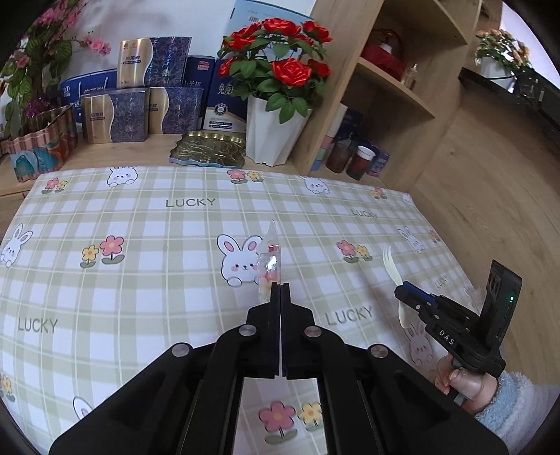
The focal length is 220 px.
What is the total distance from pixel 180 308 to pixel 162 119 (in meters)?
0.597

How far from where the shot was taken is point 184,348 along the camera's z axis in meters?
0.065

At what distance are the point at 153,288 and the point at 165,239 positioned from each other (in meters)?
0.086

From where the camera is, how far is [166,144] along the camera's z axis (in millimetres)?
542

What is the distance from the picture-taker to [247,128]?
21.39 inches

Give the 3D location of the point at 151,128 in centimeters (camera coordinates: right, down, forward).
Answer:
(-41.0, -33.7, 54.9)

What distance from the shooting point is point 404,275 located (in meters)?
0.406

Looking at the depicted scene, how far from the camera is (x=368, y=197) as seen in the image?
60.7 cm

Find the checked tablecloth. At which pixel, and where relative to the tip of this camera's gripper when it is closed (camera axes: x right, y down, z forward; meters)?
(147,280), offset (-0.172, 0.028, 0.111)

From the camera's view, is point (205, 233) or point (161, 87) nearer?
point (205, 233)

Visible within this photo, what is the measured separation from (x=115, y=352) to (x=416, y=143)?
97.8 centimetres

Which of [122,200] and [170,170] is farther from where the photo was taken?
[170,170]

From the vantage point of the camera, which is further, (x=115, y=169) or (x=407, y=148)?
(x=407, y=148)

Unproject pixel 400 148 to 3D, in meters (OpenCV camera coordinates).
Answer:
(0.489, -0.335, 0.715)

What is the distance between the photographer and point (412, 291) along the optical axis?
0.222 metres

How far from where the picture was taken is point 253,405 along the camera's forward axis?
0.179 m

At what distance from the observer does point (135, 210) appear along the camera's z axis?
0.311 meters

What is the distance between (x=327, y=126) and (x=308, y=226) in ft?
0.947
